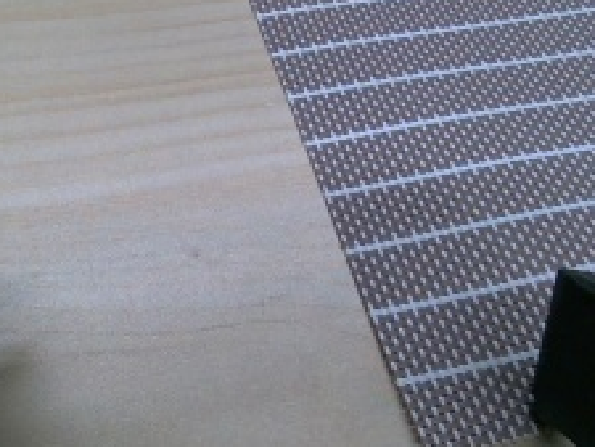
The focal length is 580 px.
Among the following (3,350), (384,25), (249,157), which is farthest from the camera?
(384,25)

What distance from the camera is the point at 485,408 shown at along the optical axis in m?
0.099

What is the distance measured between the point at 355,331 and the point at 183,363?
31 mm

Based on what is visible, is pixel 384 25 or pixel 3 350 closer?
pixel 3 350

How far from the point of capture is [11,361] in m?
0.090

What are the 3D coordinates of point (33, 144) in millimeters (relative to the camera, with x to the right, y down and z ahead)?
(-54, -17, 113)

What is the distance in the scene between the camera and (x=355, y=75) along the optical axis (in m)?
0.133

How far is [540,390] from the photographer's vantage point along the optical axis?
9.5cm

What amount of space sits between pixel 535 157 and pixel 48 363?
0.104m

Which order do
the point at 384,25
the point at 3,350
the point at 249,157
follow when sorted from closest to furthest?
the point at 3,350 → the point at 249,157 → the point at 384,25

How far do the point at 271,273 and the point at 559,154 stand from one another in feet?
0.218

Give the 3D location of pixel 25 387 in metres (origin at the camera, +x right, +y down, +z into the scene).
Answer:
(-0.045, 0.027, 0.089)

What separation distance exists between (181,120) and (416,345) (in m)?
0.065

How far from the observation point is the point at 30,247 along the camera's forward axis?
101mm

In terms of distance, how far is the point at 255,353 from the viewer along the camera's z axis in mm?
98

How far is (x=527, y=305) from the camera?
0.110 metres

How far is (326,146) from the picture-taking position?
4.80 inches

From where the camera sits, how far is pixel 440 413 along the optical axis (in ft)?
0.319

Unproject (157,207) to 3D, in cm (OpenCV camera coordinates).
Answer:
(-2.7, -0.3, 11.0)

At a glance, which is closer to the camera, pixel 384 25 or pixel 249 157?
pixel 249 157

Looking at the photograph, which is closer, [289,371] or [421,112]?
[289,371]

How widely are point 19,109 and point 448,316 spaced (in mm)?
96

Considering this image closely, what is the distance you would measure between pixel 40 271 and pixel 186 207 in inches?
1.18
